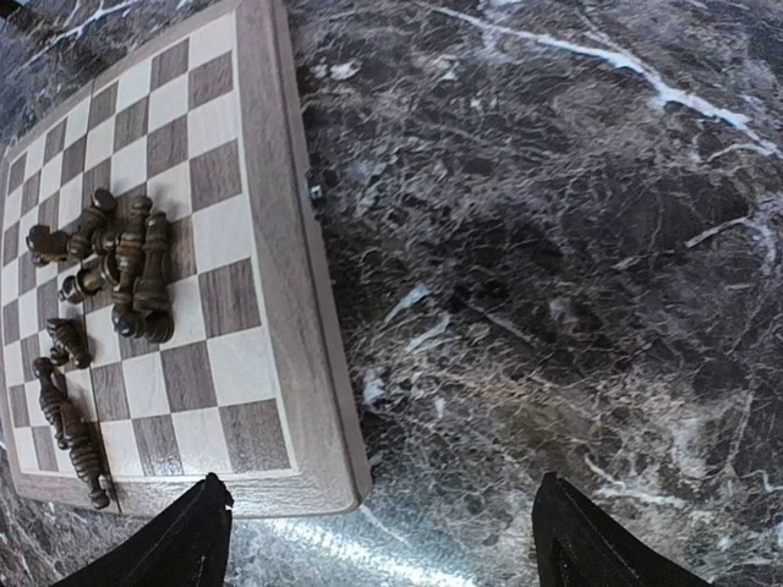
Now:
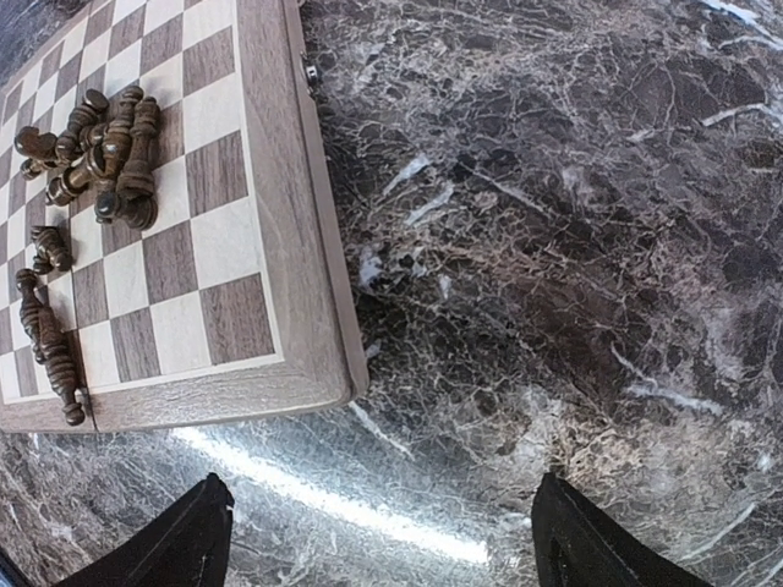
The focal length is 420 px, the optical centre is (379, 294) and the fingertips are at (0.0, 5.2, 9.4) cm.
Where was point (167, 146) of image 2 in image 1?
[179, 263]
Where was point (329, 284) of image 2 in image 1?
[338, 414]
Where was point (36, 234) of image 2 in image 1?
[52, 329]
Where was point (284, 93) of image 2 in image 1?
[291, 225]
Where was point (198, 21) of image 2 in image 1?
[204, 127]
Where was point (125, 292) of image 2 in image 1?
[145, 397]
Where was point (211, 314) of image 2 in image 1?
[230, 430]
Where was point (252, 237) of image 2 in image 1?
[267, 366]
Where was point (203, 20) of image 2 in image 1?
[208, 126]
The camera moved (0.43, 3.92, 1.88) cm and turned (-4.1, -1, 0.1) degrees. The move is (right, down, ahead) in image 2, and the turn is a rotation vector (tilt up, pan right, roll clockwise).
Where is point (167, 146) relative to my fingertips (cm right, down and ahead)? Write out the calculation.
In image 1: (179, 263)
Lens distortion: too large to triangulate
Depth ≈ 16.7 cm
Right of the camera ≈ -9.7 cm
Down from the camera ≈ -6.7 cm
Offset = (right, down, depth) - fingertips = (-9.7, -6.7, 16.7) - (0.0, 5.2, 9.4) = (-9.7, -11.9, 7.3) cm
Would closing now pinch that exact spot? no
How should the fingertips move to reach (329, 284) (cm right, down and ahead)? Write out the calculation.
In image 1: (338, 414)
Lens distortion: small
Corrected for the turn = (338, 414) rotated by (4.1, 1, -0.1) degrees = (346, 382)
Parallax in y = 382 - 284 = 98 px
Pixels from centre = 382 - 294 = 88 px
Depth = (focal length * move down - pixels from centre * move ahead) / parallax = (420 * 3.92 - 88 * 1.88) / 98 = (1646.4 - 165.44) / 98 = 1480.96 / 98 = 15.1 cm
Right of the camera = (x - centre x) * depth / focal length = (329 - 379) * 15.1 / 420 = -1.8 cm
Down from the camera = (y - centre y) * depth / focal length = (284 - 294) * 15.1 / 420 = -0.4 cm
Offset = (right, down, depth) - fingertips = (-1.8, -0.4, 15.1) - (0.0, 5.2, 9.4) = (-1.8, -5.6, 5.7) cm
Would closing now pinch that exact spot? no
